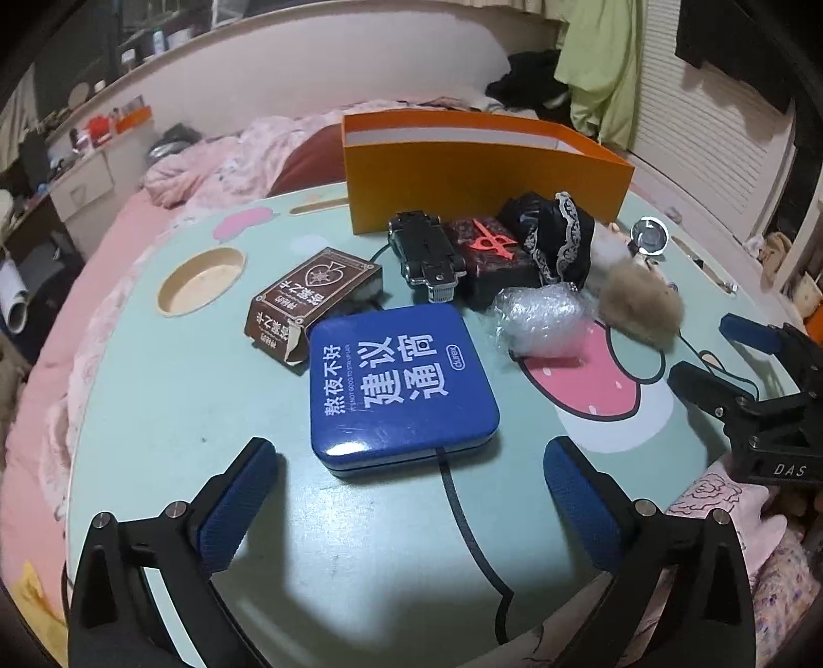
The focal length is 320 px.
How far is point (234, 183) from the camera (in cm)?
52.6
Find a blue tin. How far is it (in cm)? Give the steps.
Position in the image: (401, 381)
Endpoints: (309, 400), (483, 370)
Apparent size = sqrt((483 - 309)^2 + (400 - 370)^2) = 177 px
Real size: about 6.3 cm
Depth = focal length * real size / apparent size = 320 * 6.3 / 177 = 11.4 cm
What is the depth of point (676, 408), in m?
0.121
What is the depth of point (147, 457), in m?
0.106
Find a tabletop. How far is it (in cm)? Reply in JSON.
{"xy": [155, 411], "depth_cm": 12.1}
